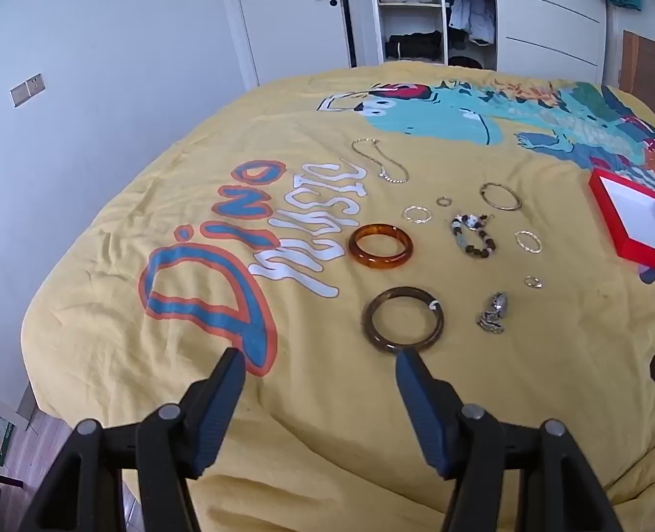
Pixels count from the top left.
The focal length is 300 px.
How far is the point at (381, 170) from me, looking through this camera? The distance from the camera to the point at (381, 170) is 47.8 centimeters.
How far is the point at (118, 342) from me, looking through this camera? The distance from the camera to the point at (118, 342) is 29.1 centimeters.
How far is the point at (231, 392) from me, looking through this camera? The distance from the camera to the point at (231, 392) is 9.4 centimeters.
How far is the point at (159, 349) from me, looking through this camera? The distance from the camera to the point at (159, 349) is 28.0 centimeters.
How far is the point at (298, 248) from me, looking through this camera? The distance from the camera to the point at (298, 248) is 35.4 centimeters.
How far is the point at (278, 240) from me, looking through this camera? The distance from the camera to the point at (278, 240) is 36.7 centimeters.
